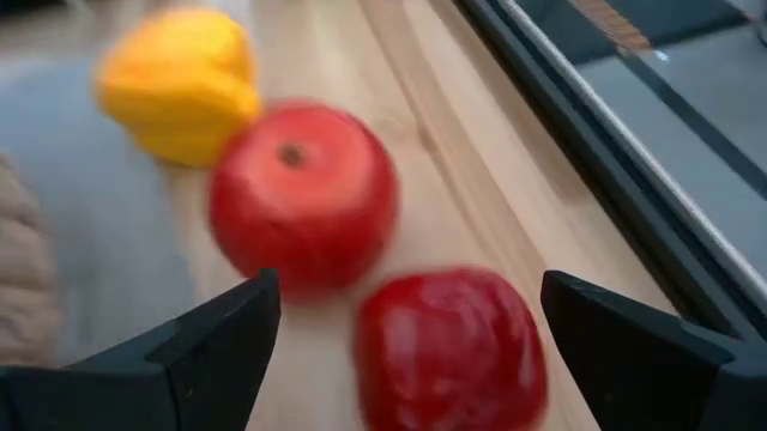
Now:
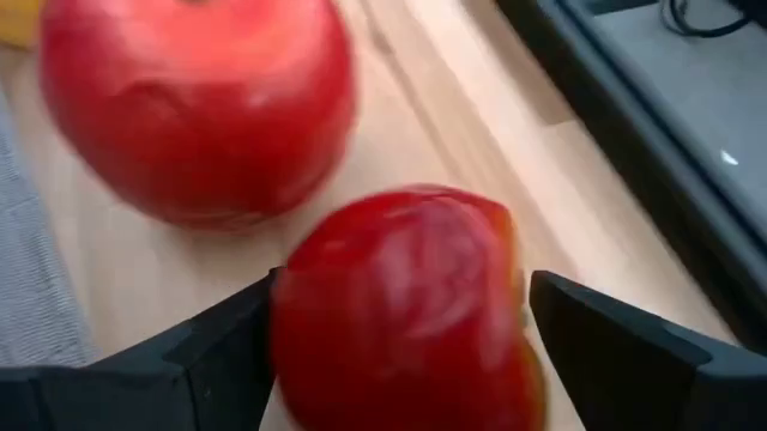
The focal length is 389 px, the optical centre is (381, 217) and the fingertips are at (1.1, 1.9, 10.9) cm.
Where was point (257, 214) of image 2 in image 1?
[331, 289]
